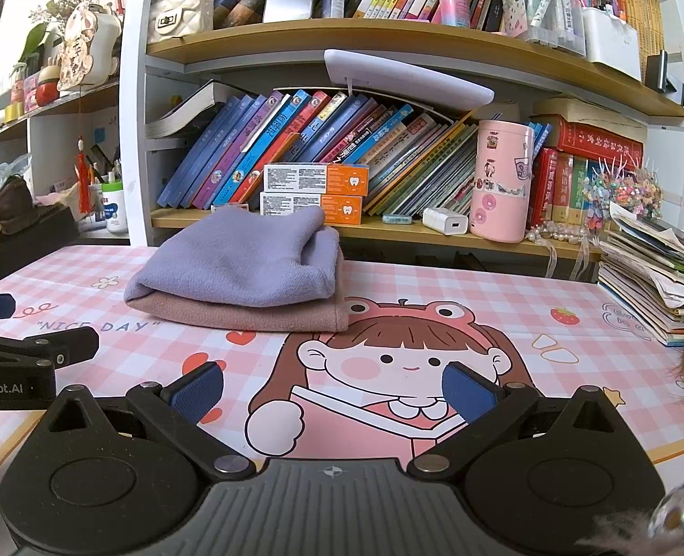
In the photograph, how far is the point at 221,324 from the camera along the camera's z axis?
0.891 feet

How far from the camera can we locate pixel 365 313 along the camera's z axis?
0.32 meters

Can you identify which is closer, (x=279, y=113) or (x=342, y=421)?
(x=342, y=421)

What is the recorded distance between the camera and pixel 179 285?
25.6 centimetres

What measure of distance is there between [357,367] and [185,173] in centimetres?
46.7

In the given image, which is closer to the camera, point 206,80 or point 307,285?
point 307,285

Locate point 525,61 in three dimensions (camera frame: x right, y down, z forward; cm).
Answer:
(27.7, -32.2, 37.8)

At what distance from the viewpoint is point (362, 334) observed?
28.3 centimetres

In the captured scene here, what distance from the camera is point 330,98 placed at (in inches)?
18.38

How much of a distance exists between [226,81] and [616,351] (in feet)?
2.40

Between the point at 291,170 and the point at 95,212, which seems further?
the point at 95,212

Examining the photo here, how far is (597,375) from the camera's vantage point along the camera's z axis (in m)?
0.22

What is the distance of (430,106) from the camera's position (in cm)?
45.3

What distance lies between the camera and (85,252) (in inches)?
17.97

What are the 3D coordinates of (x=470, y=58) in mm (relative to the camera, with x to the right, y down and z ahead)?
(204, -344, 427)

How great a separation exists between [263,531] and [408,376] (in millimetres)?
208

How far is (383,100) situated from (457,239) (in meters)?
0.23

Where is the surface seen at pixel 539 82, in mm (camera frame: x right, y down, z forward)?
(332, -325, 430)

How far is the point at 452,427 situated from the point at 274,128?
470mm

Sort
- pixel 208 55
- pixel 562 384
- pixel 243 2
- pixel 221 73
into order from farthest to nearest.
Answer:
pixel 221 73
pixel 208 55
pixel 243 2
pixel 562 384

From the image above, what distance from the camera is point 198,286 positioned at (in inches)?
10.04

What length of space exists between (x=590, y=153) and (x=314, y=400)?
58.2cm

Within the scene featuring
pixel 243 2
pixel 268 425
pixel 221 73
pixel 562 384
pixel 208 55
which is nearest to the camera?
pixel 268 425
